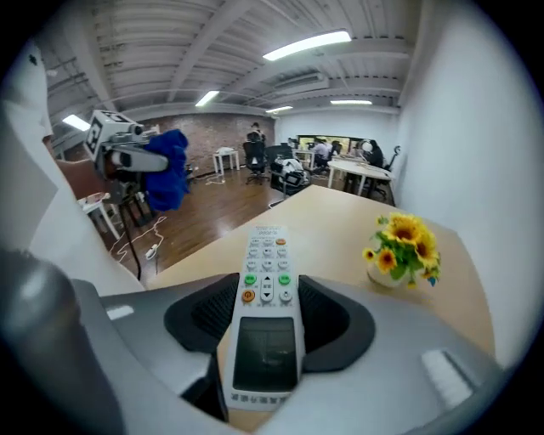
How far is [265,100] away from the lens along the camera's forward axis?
375.6 centimetres

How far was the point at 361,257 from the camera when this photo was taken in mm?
319

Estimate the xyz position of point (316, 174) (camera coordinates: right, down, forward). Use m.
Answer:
(1.394, -1.211, 3.774)

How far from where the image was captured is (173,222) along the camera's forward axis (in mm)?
1749

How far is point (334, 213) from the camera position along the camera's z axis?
1.751 feet

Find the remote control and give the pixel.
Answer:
(265,264)

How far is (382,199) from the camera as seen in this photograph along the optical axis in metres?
2.18

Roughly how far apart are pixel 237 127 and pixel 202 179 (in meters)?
2.60

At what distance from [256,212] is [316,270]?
1.67 metres

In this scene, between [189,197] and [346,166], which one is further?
[189,197]

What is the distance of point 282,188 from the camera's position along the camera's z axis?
1607 millimetres

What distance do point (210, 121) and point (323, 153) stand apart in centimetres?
391.2

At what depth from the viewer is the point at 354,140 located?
12.396 feet

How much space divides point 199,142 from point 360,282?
4.99m

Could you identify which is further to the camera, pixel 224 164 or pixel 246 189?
pixel 224 164

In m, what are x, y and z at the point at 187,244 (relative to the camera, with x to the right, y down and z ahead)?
(-1.003, 0.367, 1.347)

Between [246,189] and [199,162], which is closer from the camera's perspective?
[246,189]

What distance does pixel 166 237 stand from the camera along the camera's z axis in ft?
4.70
